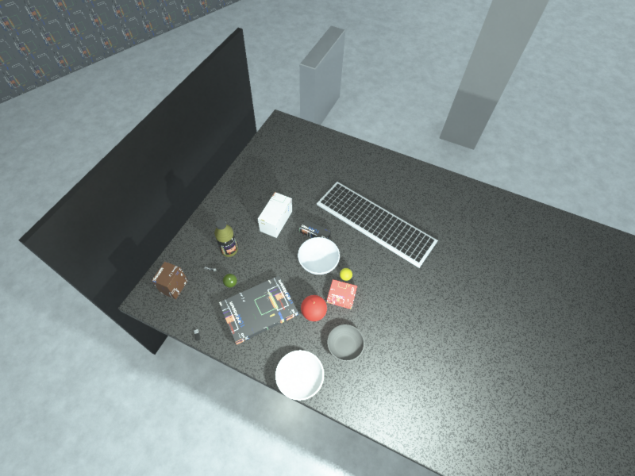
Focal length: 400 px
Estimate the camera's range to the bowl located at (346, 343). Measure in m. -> About 1.21 m
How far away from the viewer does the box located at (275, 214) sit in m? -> About 1.36 m
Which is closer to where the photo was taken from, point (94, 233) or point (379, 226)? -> Point (94, 233)
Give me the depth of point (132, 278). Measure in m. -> About 1.47 m
